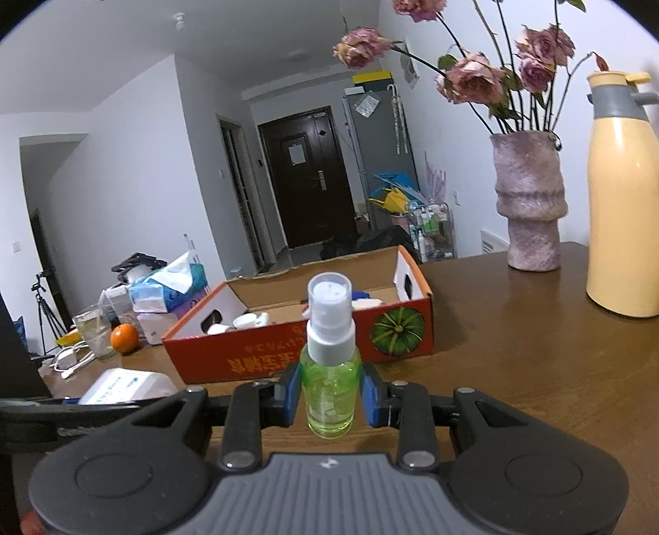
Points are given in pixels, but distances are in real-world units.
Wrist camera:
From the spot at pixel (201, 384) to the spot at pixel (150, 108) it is 3.13 m.
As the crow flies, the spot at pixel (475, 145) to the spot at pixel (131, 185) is 3.04 m.
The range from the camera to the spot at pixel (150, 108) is 2.20 m.
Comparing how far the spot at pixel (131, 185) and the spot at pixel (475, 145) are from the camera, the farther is the spot at pixel (131, 185).
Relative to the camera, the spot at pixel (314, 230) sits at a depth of 4.78 m.
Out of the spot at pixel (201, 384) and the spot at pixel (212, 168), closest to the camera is the spot at pixel (201, 384).
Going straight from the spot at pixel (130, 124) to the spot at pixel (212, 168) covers 1.07 m.
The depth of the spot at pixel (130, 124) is 2.26 m.
